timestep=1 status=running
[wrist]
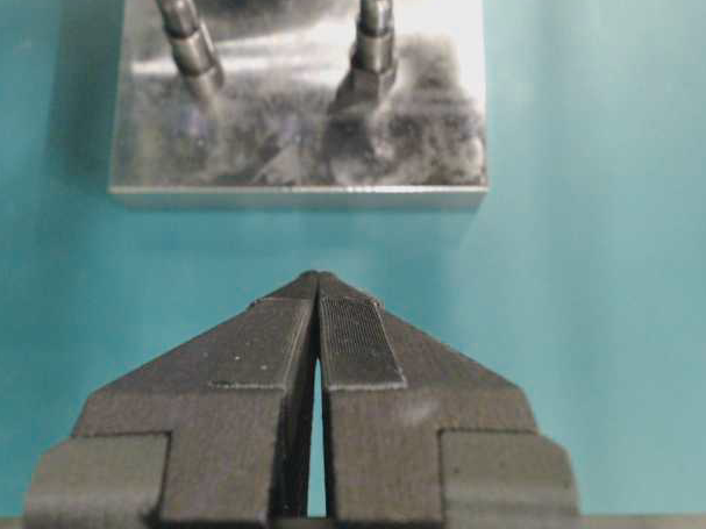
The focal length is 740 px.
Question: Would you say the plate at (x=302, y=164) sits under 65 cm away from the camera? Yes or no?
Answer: Yes.

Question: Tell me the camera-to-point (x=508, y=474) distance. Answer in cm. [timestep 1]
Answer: 7.4 cm.

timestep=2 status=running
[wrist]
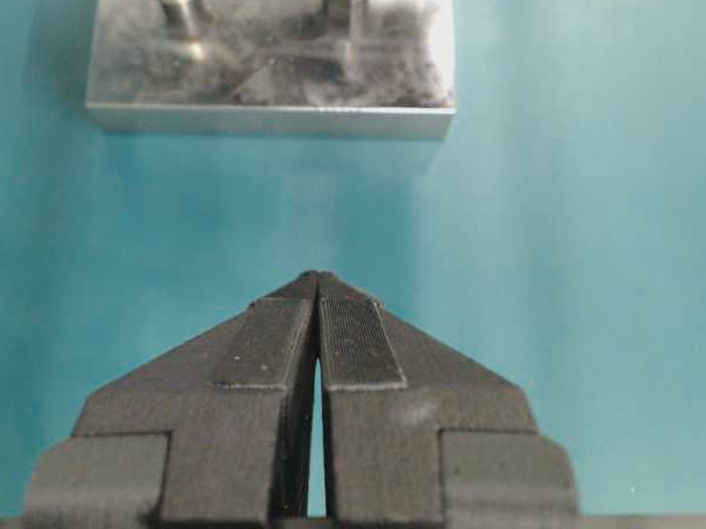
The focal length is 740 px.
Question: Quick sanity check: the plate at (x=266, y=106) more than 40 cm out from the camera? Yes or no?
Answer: No.

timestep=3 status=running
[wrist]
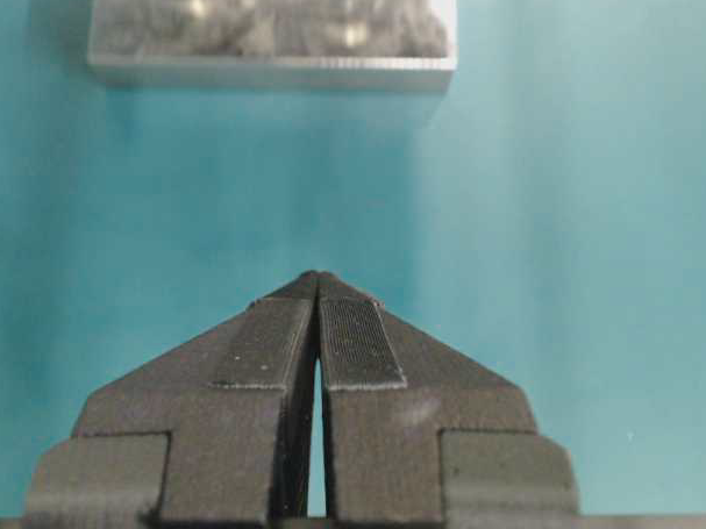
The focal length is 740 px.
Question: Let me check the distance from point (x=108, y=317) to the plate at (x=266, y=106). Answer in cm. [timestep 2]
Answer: 10.8 cm.

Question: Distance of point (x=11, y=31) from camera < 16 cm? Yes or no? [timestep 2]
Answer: No.

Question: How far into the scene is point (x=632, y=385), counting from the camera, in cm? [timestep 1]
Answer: 29.5 cm.

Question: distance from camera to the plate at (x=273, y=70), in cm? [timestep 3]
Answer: 30.6 cm.

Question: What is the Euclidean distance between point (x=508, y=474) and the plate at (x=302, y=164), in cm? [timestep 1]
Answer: 23.2 cm.

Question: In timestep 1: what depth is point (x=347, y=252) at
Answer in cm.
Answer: 31.0 cm.

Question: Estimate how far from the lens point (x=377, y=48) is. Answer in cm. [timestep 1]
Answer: 27.2 cm.

